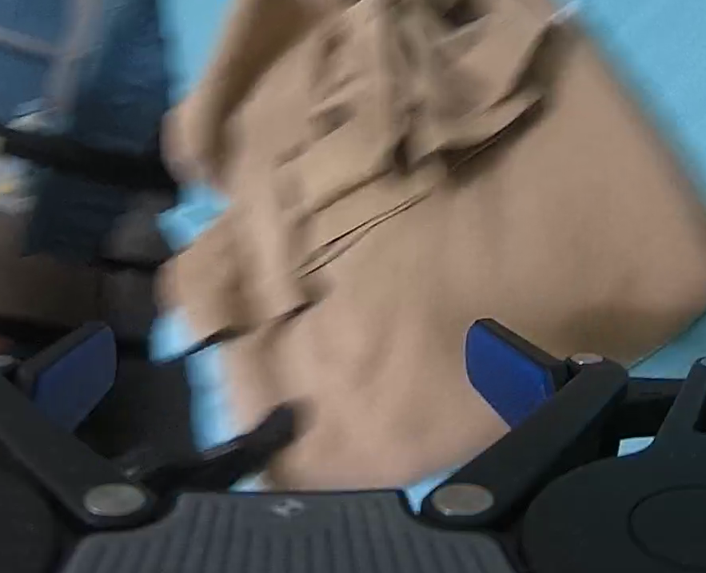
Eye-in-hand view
In the comparison between the spot at [323, 273] and the spot at [104, 196], the closer to the camera is the spot at [323, 273].
The spot at [397, 290] sits 26.6 centimetres from the camera.
The distance from the camera to the spot at [284, 526] is 5.7 centimetres.
The distance from the spot at [104, 196] to the spot at [627, 117] is 133.9 centimetres.
The distance between the lens and the spot at [121, 304] is 186.1 centimetres.
